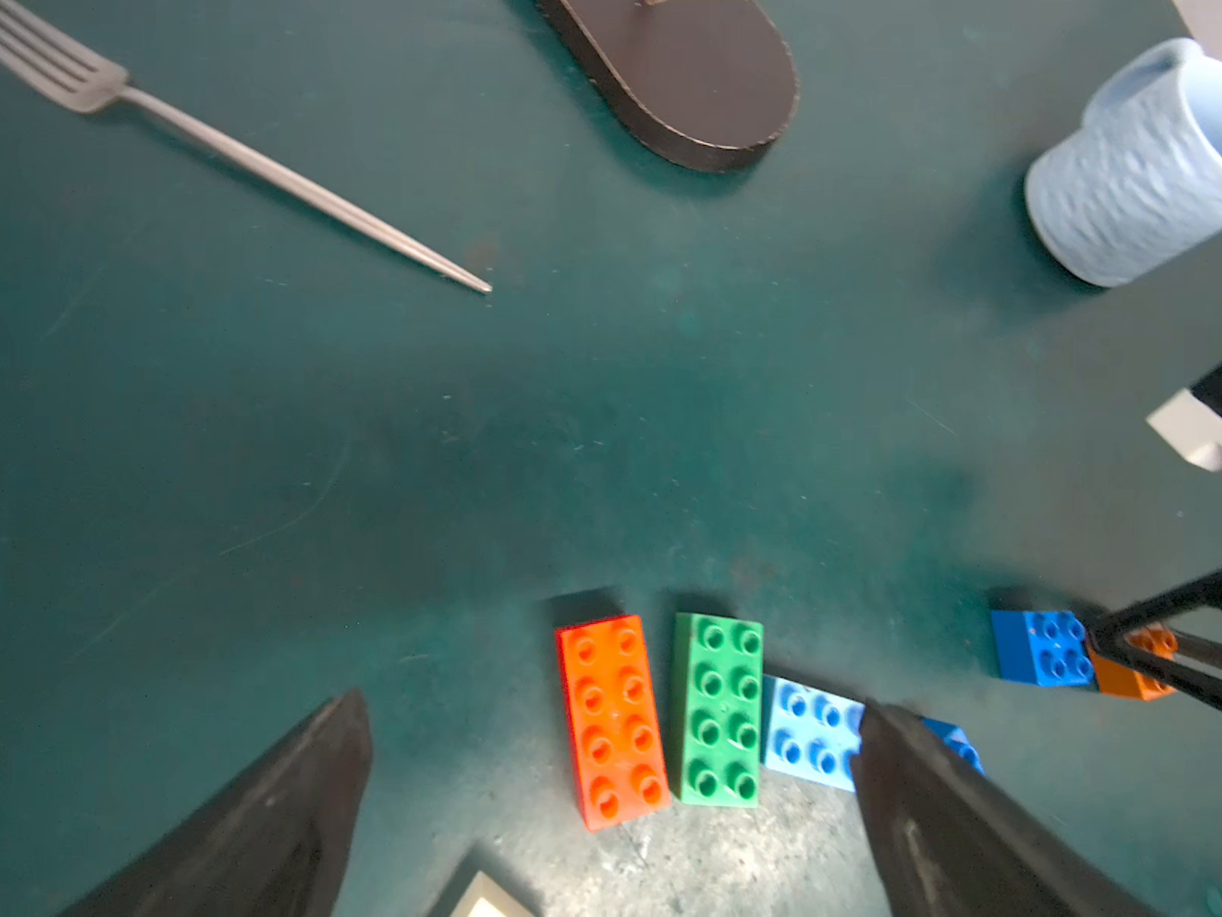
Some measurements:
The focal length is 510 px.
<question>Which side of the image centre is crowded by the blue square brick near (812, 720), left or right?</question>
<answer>right</answer>
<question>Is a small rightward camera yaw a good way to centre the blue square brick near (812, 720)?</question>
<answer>yes</answer>
